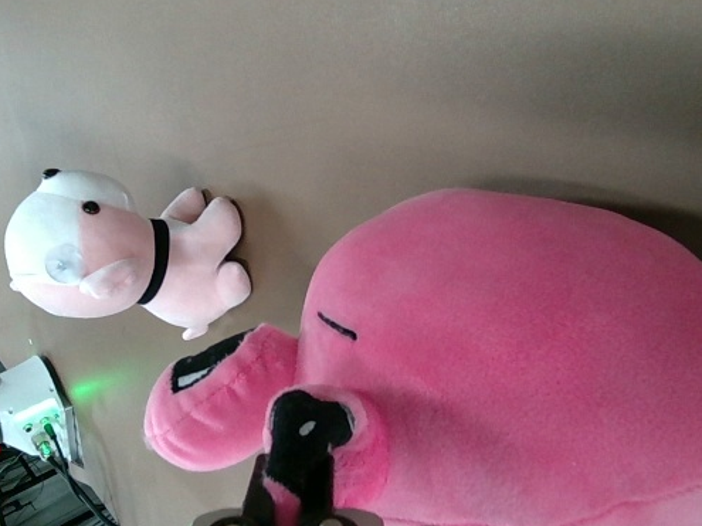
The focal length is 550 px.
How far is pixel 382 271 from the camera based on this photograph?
21.0 centimetres

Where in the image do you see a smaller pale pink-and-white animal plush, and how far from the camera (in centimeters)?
[117,253], 39.0 centimeters

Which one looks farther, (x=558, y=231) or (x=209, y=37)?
(x=209, y=37)

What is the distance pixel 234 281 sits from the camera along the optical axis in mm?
468

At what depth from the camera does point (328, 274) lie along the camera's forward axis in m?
0.221

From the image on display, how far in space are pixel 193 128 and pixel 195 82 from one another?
0.129 ft

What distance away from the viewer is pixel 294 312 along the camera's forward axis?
17.75 inches

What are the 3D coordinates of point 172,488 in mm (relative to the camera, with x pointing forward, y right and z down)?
(764, -257, 324)

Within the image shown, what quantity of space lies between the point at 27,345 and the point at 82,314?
0.959m

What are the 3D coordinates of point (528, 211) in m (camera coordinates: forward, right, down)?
(0.224, 0.071, -0.020)

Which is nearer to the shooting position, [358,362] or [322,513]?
[322,513]

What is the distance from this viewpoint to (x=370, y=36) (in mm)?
330

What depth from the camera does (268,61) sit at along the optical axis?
399 mm

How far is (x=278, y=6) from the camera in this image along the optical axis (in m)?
0.378

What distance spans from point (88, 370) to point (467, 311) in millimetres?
885

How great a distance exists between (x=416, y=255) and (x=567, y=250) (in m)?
0.054

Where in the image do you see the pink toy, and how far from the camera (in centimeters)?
[541,387], 17.1 centimeters

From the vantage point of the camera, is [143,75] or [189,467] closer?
[189,467]

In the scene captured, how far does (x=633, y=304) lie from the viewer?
17.8cm
